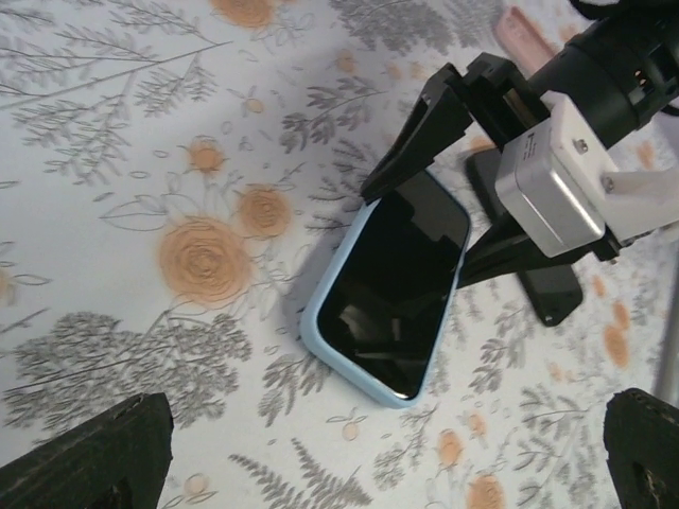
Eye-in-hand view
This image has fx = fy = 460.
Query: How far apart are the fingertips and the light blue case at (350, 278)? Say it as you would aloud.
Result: six inches
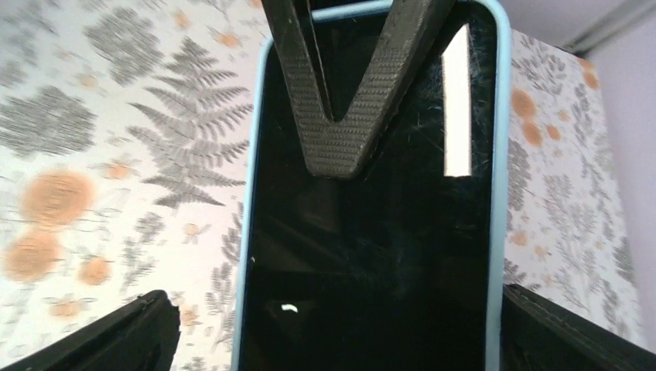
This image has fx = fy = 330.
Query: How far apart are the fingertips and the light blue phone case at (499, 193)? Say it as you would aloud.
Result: two inches
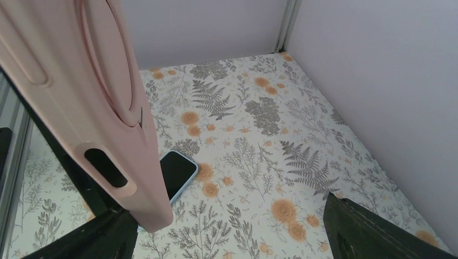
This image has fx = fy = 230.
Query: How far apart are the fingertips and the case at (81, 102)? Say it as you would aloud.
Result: three inches
